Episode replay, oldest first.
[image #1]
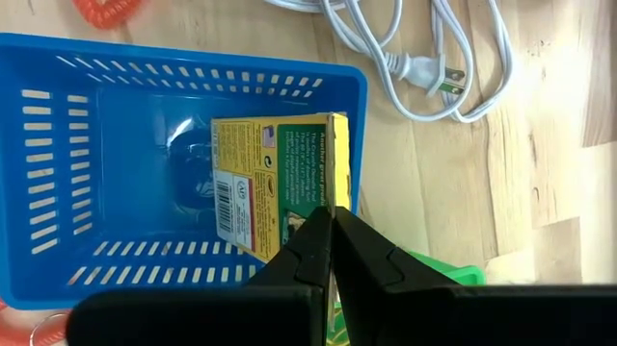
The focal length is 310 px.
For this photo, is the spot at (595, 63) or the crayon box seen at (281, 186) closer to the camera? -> The crayon box seen at (281, 186).
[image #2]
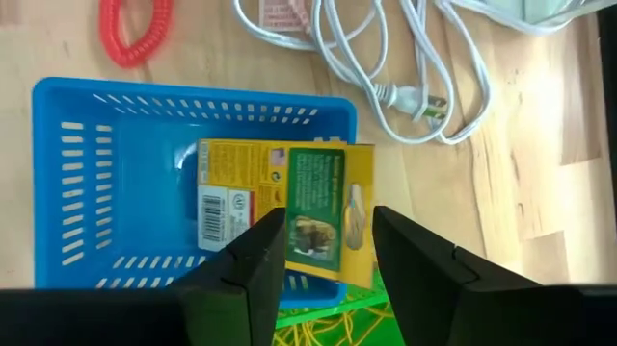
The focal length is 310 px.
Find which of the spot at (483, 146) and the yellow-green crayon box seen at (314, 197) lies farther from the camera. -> The spot at (483, 146).
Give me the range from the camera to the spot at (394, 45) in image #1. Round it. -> Around 20 cm.
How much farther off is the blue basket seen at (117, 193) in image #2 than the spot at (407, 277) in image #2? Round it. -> Around 12 cm.
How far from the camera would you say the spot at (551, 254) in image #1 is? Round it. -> Around 25 cm.
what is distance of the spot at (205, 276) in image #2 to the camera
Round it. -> Around 6 cm.
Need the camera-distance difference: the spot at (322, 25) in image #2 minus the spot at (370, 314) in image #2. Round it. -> Around -4 cm.
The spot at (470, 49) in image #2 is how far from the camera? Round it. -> Around 23 cm.
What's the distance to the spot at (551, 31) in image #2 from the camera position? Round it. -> Around 22 cm.
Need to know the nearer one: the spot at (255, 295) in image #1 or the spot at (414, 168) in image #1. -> The spot at (255, 295) in image #1.
